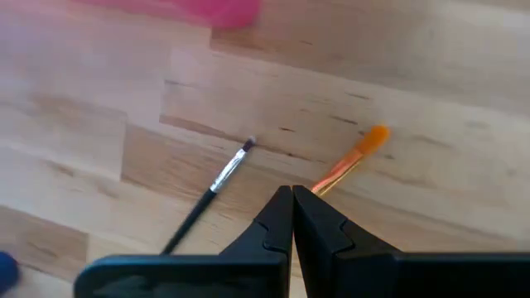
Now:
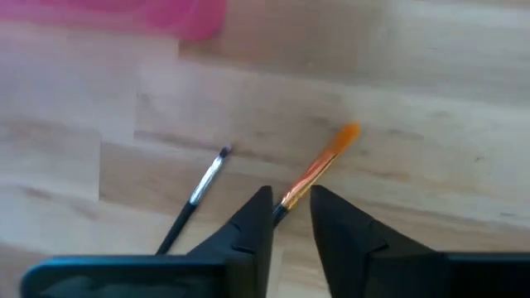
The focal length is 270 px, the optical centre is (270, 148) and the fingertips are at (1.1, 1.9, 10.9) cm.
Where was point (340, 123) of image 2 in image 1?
[369, 125]
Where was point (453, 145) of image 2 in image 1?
[484, 157]
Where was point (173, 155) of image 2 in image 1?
[197, 143]
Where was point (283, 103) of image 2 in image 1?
[312, 100]
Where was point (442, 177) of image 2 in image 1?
[467, 188]
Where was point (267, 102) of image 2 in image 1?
[297, 97]
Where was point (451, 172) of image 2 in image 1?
[478, 184]
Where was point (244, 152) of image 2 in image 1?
[268, 146]
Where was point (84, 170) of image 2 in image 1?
[108, 150]
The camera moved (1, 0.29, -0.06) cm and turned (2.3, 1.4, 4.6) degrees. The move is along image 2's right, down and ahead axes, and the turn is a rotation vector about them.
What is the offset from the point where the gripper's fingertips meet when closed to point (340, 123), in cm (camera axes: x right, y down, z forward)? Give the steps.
Match in image 1: (369, 125)
Lens distortion: small
Without the rotation = (369, 125) rotated by (-2.3, -1.4, -4.6) degrees = (360, 129)
Shift in x = 360 - 340 = 20 px
Pixels from centre = 360 - 270 = 90 px
Depth = (focal length * move right - pixels from centre * move ahead) / shift = (270 * 1 - 90 * (-0.06)) / 20 = (270 - (-5.4)) / 20 = 275.4 / 20 = 13.8 cm
Right of the camera = (x - centre x) * depth / focal length = (340 - 270) * 13.8 / 270 = 3.6 cm
Down from the camera = (y - centre y) * depth / focal length = (123 - 148) * 13.8 / 270 = -1.3 cm
From the fingertips = (right, down, depth) - fingertips = (3.6, -1.3, 13.8) - (1.1, 1.9, 10.9) = (2.5, -3.2, 2.9) cm
Is that point where the fingertips would close? no
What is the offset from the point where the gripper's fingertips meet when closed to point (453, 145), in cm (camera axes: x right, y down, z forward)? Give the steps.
Match in image 1: (484, 157)
Lens distortion: small
Without the rotation = (484, 157) rotated by (-2.3, -1.4, -4.6) degrees = (474, 151)
Shift in x = 474 - 453 = 21 px
Pixels from centre = 474 - 270 = 204 px
Depth = (focal length * move right - pixels from centre * move ahead) / shift = (270 * 1 - 204 * (-0.06)) / 21 = (270 - (-12.24)) / 21 = 282.24 / 21 = 13.4 cm
Right of the camera = (x - centre x) * depth / focal length = (453 - 270) * 13.4 / 270 = 9.1 cm
Down from the camera = (y - centre y) * depth / focal length = (145 - 148) * 13.4 / 270 = -0.1 cm
From the fingertips = (right, down, depth) - fingertips = (9.1, -0.1, 13.4) - (1.1, 1.9, 10.9) = (8.0, -2.0, 2.5) cm
Is that point where the fingertips would close? no
